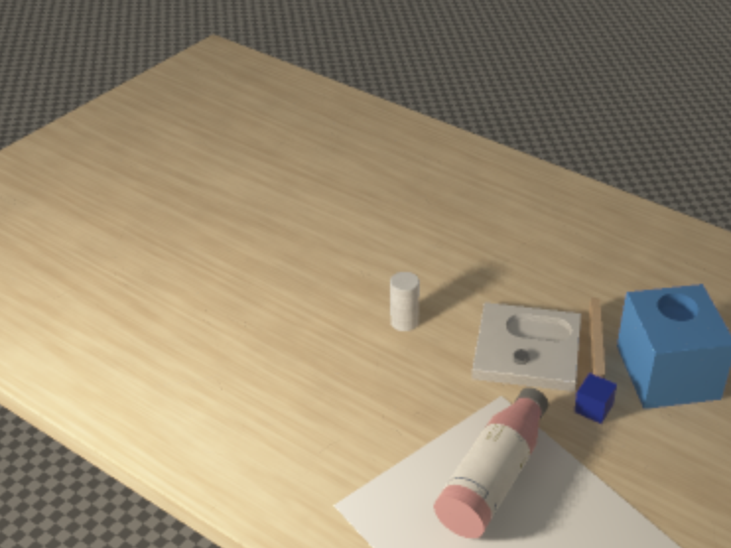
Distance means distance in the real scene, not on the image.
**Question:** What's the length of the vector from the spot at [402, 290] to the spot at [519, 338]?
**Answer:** roughly 13.0 centimeters

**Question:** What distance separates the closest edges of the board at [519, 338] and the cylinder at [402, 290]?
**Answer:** roughly 6.6 centimeters

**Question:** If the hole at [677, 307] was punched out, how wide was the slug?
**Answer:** roughly 4.1 centimeters

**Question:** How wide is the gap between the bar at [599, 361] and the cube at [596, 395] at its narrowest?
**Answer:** roughly 1.1 centimeters

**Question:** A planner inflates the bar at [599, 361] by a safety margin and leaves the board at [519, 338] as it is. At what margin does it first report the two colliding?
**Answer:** roughly 1.1 centimeters

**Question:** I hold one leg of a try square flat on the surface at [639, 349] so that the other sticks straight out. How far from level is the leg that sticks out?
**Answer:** roughly 0°

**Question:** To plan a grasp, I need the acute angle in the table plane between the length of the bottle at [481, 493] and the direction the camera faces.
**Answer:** roughly 33°

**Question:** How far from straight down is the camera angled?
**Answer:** roughly 49°

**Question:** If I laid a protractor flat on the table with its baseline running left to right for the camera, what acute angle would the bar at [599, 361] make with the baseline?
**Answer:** roughly 83°

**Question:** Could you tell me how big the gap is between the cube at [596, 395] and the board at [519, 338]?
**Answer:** roughly 1.1 centimeters

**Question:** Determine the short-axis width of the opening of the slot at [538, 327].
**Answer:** roughly 3.6 centimeters

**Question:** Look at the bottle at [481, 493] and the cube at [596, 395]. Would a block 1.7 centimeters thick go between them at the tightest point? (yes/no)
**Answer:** yes

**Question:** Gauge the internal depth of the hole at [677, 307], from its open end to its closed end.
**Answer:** roughly 1.8 centimeters

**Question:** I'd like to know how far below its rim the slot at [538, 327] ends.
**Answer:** roughly 0.9 centimeters

